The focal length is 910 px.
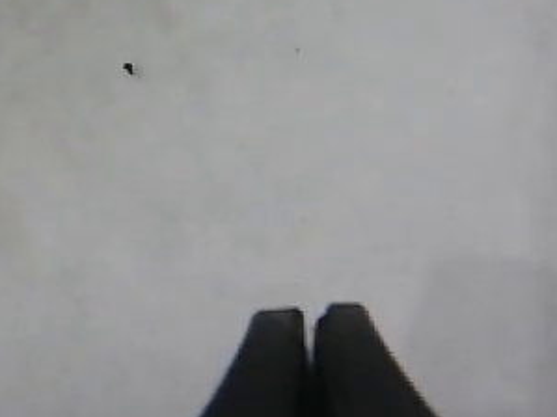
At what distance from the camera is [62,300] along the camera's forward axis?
186 mm

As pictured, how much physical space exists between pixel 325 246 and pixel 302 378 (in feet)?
0.217

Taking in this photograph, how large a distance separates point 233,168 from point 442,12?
52 mm

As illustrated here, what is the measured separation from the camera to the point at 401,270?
0.539ft

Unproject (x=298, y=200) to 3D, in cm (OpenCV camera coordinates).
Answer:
(0.4, -0.2, 17.5)

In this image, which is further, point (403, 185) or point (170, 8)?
point (170, 8)

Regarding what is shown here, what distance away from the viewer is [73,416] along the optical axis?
0.178 m

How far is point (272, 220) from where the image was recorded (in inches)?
6.92

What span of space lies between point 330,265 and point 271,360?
2.41 inches

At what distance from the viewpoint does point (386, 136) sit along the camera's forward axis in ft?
0.566

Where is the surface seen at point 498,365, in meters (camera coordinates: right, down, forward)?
(0.037, 0.026, 0.154)

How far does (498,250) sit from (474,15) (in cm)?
4.7

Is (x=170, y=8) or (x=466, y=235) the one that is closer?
(x=466, y=235)

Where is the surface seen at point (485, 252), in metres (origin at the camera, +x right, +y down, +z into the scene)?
(0.036, 0.008, 0.160)

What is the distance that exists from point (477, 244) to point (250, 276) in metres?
0.043

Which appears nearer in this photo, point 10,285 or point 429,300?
point 429,300

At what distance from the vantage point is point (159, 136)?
0.190 meters

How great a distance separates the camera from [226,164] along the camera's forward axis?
0.183 metres

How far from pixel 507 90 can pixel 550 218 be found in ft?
0.085

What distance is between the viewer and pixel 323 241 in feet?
0.561

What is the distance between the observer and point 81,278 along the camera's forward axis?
18.6 centimetres
